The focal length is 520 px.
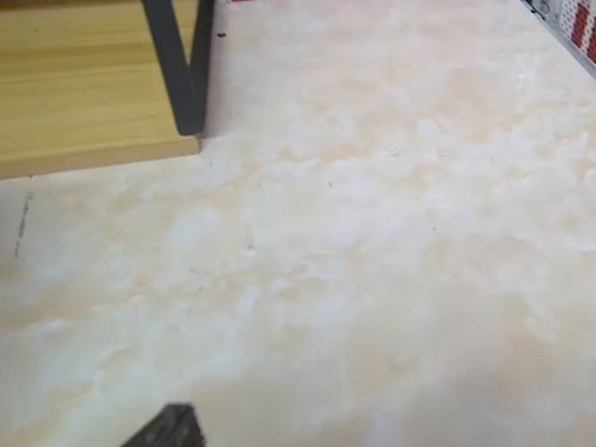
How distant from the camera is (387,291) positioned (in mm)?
243

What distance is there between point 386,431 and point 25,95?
290 millimetres

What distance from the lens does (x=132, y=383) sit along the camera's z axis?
234 mm

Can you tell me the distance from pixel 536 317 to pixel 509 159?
4.10 inches

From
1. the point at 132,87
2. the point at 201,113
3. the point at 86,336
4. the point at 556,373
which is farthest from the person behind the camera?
the point at 132,87

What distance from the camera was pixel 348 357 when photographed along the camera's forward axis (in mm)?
225

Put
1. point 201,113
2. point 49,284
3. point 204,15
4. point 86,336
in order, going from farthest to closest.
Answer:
1. point 204,15
2. point 201,113
3. point 49,284
4. point 86,336

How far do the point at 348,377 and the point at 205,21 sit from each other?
0.291 m

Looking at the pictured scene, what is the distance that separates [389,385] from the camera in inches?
8.41

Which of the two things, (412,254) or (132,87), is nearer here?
(412,254)

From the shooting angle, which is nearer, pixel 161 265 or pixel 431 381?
pixel 431 381

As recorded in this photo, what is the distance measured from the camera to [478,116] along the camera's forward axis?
0.323 m

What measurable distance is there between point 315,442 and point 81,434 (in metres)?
0.083

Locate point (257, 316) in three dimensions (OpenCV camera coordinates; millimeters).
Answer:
(-14, 36, 245)

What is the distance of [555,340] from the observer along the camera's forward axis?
0.212 m

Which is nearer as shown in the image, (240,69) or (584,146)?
(584,146)

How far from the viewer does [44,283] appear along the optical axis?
0.275m

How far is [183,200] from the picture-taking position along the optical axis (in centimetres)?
30.0

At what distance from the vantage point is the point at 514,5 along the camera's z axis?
0.418 metres

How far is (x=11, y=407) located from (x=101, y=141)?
0.138 m

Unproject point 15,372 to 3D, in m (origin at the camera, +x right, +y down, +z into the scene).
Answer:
(-0.102, 0.050, 0.246)

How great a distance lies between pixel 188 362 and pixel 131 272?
5.7 centimetres

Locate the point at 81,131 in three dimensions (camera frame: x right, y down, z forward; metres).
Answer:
(-0.116, -0.051, 0.333)
